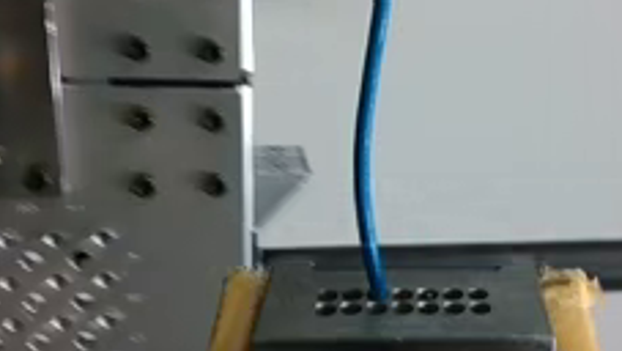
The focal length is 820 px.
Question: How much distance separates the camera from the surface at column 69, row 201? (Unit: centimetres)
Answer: around 37.2 cm

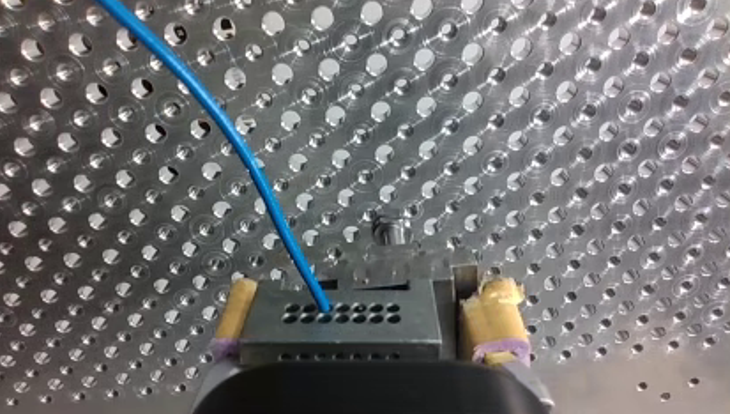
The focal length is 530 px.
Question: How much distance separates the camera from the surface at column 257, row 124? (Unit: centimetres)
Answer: around 23.6 cm

